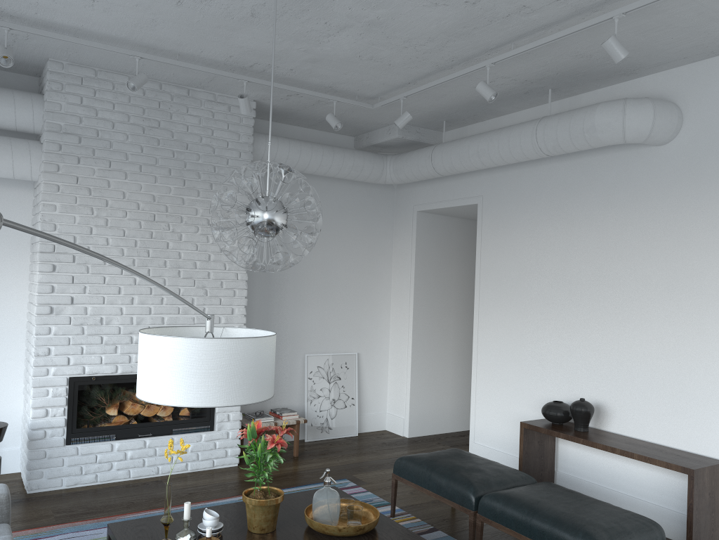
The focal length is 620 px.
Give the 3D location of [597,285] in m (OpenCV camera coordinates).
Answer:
(1.83, 0.12, 4.79)

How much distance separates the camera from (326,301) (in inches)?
260

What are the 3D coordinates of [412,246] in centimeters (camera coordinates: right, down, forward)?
(58, -26, 678)

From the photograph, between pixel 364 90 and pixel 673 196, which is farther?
pixel 364 90

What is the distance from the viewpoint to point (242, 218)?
2.85 metres

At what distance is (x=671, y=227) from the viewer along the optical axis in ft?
14.1

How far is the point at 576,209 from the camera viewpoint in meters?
4.99

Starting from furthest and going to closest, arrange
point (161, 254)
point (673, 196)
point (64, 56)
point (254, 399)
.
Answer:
1. point (161, 254)
2. point (64, 56)
3. point (673, 196)
4. point (254, 399)

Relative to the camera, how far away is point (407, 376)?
6.75 metres

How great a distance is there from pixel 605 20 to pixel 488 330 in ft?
9.92

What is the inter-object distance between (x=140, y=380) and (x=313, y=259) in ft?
15.3

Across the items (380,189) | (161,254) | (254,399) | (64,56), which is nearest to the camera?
(254,399)

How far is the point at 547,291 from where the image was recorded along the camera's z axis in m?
5.19

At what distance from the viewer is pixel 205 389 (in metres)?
1.80

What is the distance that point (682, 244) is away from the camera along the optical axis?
13.9ft

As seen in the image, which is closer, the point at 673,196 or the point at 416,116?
the point at 673,196

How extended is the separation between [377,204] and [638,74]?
10.2 ft

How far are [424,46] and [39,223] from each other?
10.0 feet

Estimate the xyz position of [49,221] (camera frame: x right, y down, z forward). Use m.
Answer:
(-2.31, -0.36, 4.64)

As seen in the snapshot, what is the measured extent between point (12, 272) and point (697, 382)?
5.16m

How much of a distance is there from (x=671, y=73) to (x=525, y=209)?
1.55 meters

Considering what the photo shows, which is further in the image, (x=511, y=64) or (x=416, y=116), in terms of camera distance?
(x=416, y=116)

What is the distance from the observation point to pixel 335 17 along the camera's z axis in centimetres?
373
